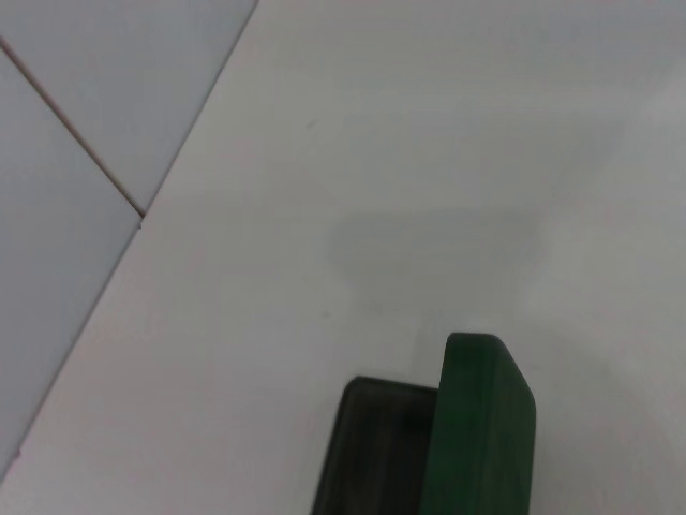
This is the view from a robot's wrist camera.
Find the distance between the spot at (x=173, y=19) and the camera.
38.0 centimetres
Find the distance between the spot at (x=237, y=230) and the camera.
35.1 centimetres
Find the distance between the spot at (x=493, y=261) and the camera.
30.4 centimetres
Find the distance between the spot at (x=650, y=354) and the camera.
26.5 centimetres
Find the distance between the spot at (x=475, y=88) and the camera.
36.4 centimetres
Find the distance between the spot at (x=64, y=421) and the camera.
31.3 centimetres
